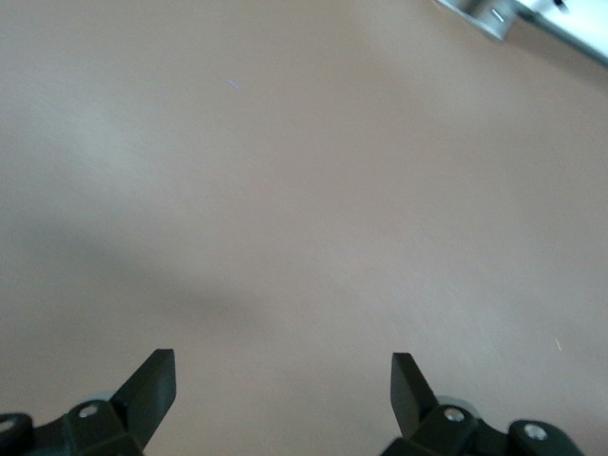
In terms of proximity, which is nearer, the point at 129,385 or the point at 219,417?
the point at 129,385

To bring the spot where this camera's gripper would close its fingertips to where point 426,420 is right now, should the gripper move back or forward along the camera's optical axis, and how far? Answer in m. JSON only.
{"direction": "back", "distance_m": 0.060}

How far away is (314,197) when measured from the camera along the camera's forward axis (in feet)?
1.12

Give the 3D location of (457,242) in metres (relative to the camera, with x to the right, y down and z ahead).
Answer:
(0.144, 0.010, 0.351)

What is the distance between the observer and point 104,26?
334mm

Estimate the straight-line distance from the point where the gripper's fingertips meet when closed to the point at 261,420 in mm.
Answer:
186

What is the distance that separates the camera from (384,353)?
1.097 ft

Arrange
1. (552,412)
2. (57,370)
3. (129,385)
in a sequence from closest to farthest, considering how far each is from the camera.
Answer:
(129,385)
(57,370)
(552,412)

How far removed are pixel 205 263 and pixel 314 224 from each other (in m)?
0.10

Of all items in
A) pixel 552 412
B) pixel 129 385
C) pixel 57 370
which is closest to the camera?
pixel 129 385

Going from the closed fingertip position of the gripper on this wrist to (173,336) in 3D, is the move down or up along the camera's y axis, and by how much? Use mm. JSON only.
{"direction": "down", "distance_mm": 28}

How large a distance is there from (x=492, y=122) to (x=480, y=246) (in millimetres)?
126

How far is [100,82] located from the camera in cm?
33.0

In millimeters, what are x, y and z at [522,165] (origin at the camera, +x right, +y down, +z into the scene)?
(216, -66, 365)

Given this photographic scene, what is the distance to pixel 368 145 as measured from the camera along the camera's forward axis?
35.0 cm

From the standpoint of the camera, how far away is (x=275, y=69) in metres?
0.35

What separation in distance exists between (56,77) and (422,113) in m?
0.34

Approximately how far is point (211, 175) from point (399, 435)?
289mm

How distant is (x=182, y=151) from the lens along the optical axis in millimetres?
332

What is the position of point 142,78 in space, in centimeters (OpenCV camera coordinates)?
(-15.0, -14.0, 33.4)

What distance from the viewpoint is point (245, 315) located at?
32.5 centimetres

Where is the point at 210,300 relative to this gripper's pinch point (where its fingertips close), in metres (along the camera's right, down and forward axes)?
(-0.074, -0.002, 0.158)

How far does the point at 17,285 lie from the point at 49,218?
62 mm

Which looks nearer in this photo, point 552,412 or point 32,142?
point 32,142

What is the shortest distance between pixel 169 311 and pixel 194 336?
0.03 m

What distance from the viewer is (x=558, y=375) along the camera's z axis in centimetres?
35.0
